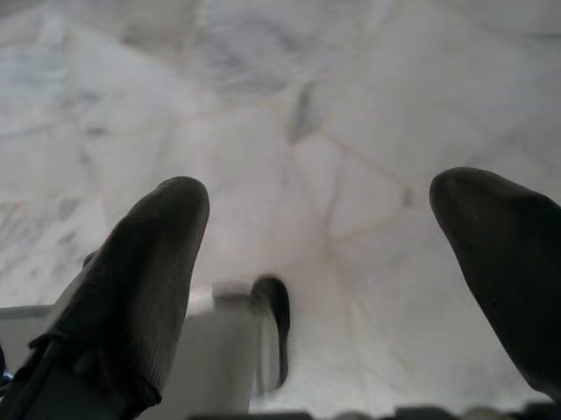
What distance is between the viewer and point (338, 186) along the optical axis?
2.126 ft

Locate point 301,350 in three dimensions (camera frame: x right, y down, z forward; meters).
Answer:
(0.032, 0.256, 0.628)

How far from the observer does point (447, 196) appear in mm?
96

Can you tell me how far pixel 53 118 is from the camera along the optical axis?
2.353 ft

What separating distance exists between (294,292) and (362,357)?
0.16m

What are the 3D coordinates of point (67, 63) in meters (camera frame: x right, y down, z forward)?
(-0.455, -0.299, 0.749)

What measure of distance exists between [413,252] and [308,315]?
8.48 inches

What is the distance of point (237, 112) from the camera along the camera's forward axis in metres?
0.66

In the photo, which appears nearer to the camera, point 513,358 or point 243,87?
point 513,358

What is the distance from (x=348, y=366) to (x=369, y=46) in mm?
583

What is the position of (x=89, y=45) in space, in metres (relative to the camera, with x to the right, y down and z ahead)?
(-0.407, -0.338, 0.749)

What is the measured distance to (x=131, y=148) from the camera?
2.246ft

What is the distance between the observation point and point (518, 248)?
0.235 feet

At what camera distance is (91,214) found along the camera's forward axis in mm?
682

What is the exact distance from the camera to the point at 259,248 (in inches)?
25.62

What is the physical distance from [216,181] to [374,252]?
312 mm

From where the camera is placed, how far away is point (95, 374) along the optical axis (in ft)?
0.23

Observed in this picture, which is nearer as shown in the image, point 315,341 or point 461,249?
point 461,249

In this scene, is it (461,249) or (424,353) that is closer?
(461,249)

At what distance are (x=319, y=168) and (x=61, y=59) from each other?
0.60 metres

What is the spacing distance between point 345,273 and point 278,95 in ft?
1.13
